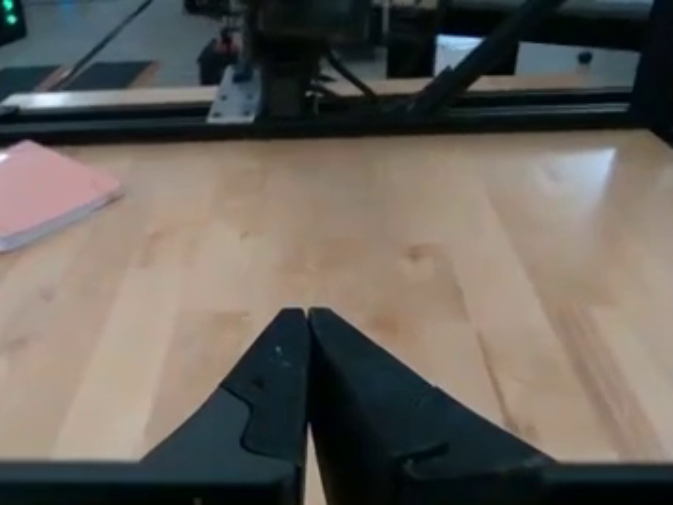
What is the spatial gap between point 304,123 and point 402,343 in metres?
0.323

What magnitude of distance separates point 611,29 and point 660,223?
44.4 centimetres

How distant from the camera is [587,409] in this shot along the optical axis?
0.341 meters

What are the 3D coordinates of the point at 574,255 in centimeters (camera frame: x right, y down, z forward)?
(16.6, 0.2, 46.3)

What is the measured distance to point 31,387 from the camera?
338 mm

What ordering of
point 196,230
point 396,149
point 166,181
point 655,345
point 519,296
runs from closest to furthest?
1. point 655,345
2. point 519,296
3. point 196,230
4. point 166,181
5. point 396,149

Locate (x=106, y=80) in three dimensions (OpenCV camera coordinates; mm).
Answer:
(-1300, -976, 3283)

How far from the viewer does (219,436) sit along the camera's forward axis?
0.062 m

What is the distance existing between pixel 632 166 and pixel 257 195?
0.333 metres

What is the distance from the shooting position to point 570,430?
32.9cm

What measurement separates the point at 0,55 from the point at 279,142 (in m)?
4.008

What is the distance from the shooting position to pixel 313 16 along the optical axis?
1.224 ft

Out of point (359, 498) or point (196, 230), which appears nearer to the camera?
point (359, 498)

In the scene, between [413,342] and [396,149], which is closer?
[413,342]

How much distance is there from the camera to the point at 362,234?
482mm

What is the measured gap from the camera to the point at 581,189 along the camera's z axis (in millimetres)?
545

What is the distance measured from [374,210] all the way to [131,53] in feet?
11.940

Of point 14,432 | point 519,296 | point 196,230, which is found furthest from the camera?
point 196,230

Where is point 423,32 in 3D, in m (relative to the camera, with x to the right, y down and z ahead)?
(0.061, -0.161, 0.456)

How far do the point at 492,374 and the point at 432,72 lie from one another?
590mm

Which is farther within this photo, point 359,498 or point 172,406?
point 172,406

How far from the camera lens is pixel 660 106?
642mm

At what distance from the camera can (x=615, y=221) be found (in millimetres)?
501
